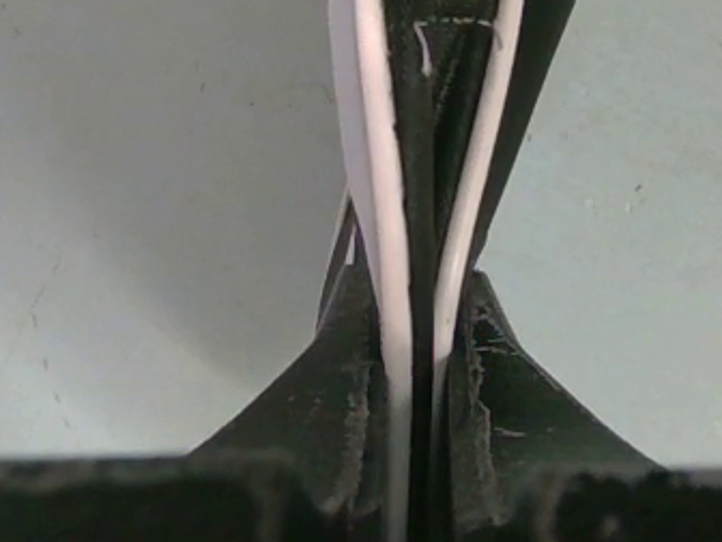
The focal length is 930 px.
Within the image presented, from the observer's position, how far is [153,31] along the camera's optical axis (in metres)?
0.389

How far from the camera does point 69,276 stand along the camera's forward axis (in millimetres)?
402

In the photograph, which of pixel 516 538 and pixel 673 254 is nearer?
pixel 516 538

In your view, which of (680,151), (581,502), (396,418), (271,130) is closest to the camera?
(581,502)

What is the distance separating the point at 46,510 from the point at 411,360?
0.067 metres

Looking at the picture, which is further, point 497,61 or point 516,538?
point 497,61

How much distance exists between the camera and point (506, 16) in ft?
0.335

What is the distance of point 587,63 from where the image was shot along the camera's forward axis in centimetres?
31.7

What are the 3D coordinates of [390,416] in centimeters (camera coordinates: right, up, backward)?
(0.3, -1.4, -9.2)

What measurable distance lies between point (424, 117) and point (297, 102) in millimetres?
268

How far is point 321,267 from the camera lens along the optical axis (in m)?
0.356

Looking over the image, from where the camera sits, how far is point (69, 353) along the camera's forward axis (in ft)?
1.314

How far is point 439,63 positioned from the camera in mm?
100

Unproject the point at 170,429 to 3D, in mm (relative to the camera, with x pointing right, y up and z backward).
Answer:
(-74, -61, -380)

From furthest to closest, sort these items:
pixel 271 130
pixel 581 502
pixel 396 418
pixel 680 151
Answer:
pixel 271 130, pixel 680 151, pixel 396 418, pixel 581 502

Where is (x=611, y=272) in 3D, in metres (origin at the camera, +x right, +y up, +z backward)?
(0.086, 0.000, -0.313)

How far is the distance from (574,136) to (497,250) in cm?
4.9

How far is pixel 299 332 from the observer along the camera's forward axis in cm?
35.9

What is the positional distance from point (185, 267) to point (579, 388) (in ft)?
0.534

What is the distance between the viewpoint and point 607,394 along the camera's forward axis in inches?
12.33

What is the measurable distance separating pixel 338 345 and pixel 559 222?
0.224 metres

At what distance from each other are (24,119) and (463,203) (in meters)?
0.354

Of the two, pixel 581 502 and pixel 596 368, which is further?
pixel 596 368
